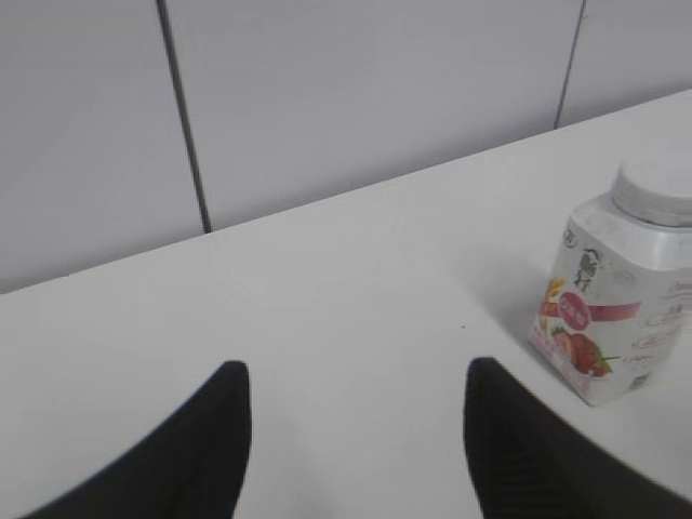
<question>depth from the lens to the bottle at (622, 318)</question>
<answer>Maybe 284 mm.</answer>
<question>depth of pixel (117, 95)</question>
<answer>Maybe 384 mm.</answer>
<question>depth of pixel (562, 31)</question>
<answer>Maybe 566 mm.</answer>
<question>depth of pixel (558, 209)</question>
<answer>Maybe 482 mm.</answer>
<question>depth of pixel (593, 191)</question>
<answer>Maybe 506 mm.</answer>
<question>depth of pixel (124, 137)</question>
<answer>Maybe 402 mm.</answer>
